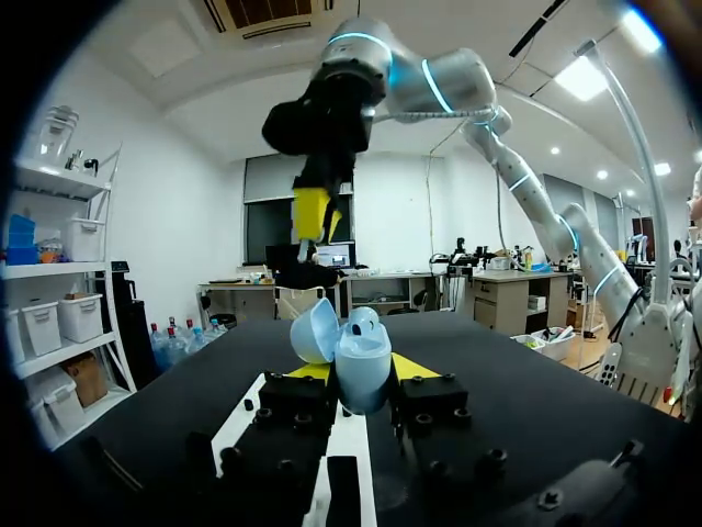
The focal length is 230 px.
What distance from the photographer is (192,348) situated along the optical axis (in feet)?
4.086

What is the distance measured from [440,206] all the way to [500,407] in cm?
306.2

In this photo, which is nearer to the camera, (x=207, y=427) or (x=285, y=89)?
(x=207, y=427)

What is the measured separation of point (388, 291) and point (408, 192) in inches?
52.60

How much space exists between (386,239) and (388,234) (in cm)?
7.8

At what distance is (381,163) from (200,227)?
2482mm

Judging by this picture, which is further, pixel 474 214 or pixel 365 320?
pixel 474 214

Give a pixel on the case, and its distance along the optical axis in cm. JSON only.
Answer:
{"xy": [357, 356], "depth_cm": 9.3}

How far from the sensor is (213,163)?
234.2 cm

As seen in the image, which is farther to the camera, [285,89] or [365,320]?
[285,89]

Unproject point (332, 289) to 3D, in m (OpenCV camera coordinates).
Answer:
(-0.270, 0.197, 2.143)

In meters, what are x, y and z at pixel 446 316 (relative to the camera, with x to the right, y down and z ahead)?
(0.253, 0.145, 0.646)

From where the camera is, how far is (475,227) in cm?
273.8

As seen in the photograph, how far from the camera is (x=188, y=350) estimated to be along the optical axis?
4.018 ft

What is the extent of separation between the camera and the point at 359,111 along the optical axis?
0.182 meters

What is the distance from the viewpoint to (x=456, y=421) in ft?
0.204

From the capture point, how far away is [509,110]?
156.2 centimetres

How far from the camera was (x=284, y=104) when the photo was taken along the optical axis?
0.187m
